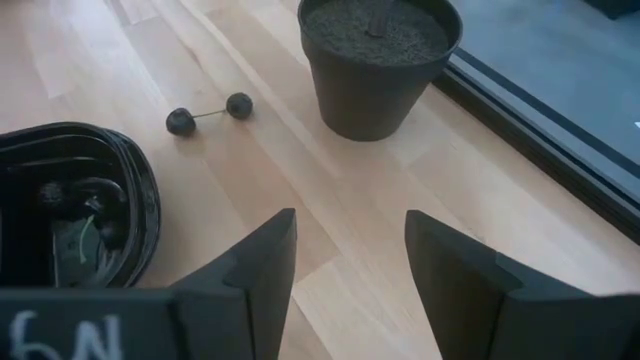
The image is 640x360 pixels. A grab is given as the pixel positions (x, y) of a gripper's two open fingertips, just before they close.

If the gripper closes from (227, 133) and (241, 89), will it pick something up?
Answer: Yes

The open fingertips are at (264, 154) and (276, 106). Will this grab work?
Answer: No

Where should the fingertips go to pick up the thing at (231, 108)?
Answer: [[225, 131], [253, 92]]

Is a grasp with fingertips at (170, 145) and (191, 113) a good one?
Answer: Yes

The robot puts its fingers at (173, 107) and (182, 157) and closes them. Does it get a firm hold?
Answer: Yes

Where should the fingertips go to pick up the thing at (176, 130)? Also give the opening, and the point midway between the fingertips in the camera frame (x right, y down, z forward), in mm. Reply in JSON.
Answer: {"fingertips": [[154, 125], [214, 133]], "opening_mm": 57, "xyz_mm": [-124, -47, 296]}

